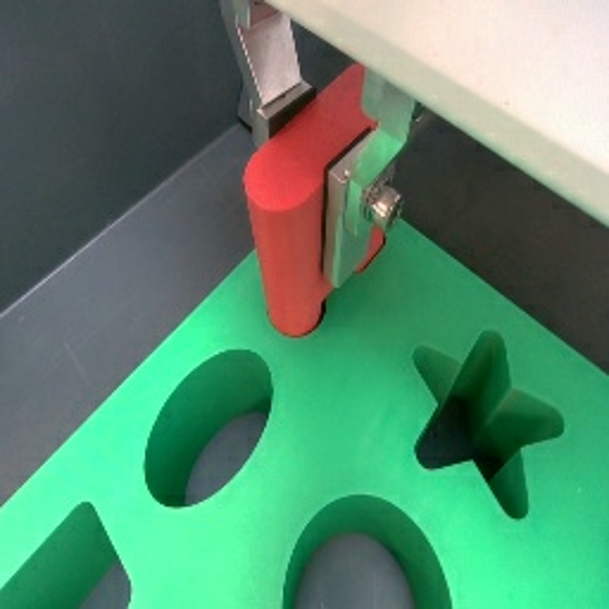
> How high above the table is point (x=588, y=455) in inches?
Point (x=588, y=455) is 1.9 inches above the table.
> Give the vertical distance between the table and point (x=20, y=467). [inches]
Relative to the table, the height of point (x=20, y=467) is 0.0 inches.
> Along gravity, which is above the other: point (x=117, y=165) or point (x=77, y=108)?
Of point (x=117, y=165) and point (x=77, y=108), point (x=77, y=108) is higher.
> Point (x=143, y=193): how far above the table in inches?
Point (x=143, y=193) is 0.0 inches above the table.
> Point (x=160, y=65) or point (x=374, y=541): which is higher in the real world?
The one that's higher is point (x=160, y=65).
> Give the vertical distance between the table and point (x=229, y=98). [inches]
Relative to the table, the height of point (x=229, y=98) is 0.6 inches.
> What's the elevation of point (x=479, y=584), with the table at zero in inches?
Relative to the table, the height of point (x=479, y=584) is 1.9 inches.
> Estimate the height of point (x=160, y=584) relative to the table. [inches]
Relative to the table, the height of point (x=160, y=584) is 1.9 inches.
